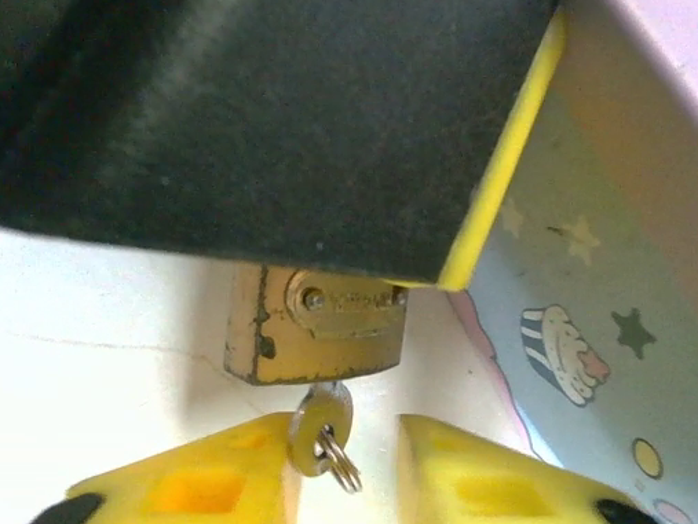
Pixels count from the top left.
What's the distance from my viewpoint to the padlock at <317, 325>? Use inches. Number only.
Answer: 2.9
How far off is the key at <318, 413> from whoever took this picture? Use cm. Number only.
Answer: 8.4
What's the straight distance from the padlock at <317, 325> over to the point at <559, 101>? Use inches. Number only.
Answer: 1.6
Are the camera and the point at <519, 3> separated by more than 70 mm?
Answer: Nope.
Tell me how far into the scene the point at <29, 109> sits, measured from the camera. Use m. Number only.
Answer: 0.027
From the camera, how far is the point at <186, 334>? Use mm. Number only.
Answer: 109
